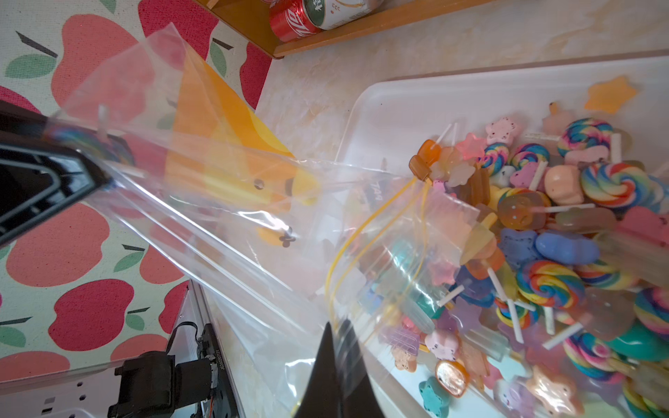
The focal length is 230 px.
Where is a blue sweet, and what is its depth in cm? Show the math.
Location: (563, 247)
Opposite edges: (564, 264), (570, 233)
Span in the image = √((570 - 564)² + (264 - 233)²) = 32 px
True span ≈ 1.5 cm
Distance = focal length × true span / span in the image = 230 × 1.5 / 32 = 10.8 cm
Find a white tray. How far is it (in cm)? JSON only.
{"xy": [402, 112], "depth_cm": 26.1}
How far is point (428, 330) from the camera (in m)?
0.18
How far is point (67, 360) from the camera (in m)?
0.56
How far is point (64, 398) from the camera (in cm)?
32.8
